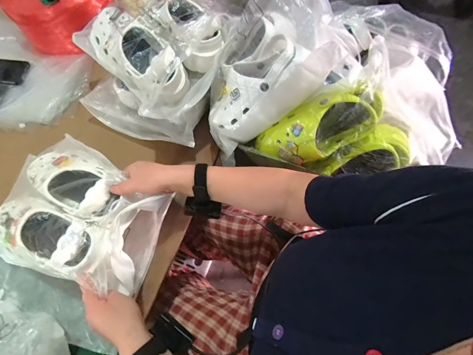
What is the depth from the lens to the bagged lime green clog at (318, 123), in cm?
48.4
